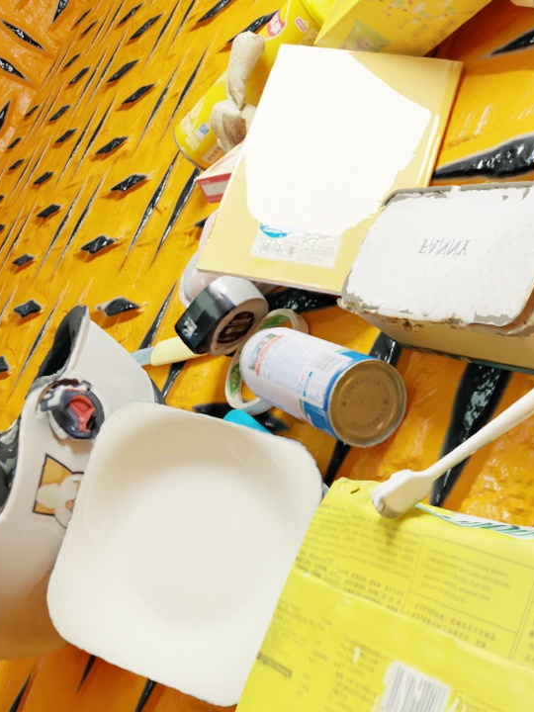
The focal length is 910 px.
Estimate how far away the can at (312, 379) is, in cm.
58.0
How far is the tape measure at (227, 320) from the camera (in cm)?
71.9
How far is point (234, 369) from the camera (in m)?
0.68
